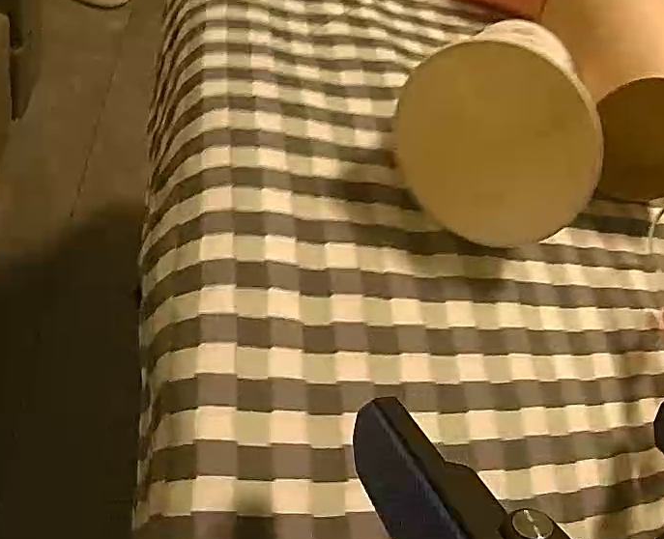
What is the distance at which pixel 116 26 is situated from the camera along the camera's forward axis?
103.3cm

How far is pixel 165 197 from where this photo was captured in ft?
0.662

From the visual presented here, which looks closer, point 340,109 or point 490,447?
point 490,447

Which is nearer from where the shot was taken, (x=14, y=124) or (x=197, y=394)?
(x=197, y=394)

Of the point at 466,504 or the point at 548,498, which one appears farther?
the point at 548,498

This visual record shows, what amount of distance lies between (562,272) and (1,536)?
589 mm

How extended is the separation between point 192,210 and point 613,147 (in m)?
0.183

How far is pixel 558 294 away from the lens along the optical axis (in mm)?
214

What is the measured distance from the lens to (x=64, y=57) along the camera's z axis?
944 millimetres

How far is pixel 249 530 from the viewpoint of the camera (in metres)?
0.136

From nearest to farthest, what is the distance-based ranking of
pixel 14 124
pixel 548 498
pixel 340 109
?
1. pixel 548 498
2. pixel 340 109
3. pixel 14 124

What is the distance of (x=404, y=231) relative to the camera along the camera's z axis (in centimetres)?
20.7

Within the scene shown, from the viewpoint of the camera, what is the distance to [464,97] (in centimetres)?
18.2

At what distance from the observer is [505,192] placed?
194 mm

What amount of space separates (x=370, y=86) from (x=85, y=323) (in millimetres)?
560

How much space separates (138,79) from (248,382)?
3.061 feet

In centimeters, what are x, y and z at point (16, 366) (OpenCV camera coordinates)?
(-36.5, 12.0, 62.4)

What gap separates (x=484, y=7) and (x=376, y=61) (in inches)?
5.00

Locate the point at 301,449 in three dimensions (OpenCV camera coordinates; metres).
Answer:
(-0.006, 0.047, 0.152)

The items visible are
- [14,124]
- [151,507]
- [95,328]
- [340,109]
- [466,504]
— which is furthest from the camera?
[14,124]

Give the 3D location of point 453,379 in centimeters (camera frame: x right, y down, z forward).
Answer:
(3.9, 3.3, 17.9)

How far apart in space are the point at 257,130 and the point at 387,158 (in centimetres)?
5.1

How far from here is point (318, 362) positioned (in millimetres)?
168
